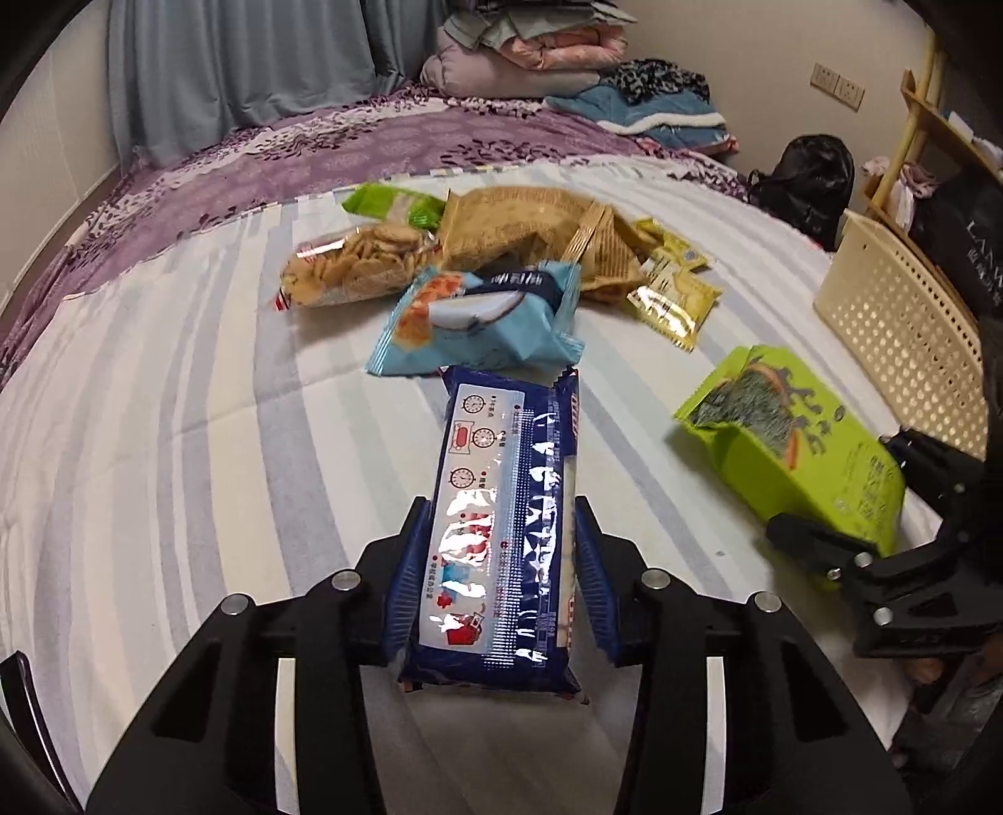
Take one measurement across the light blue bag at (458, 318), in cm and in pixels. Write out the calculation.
Physical span: about 8.9 cm
Endpoints: (388, 322), (573, 314)
Span in pixels = sqrt((573 - 388)^2 + (322 - 314)^2) = 185 px
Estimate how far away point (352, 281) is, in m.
0.19
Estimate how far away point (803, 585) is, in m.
0.12
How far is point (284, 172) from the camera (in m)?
0.56
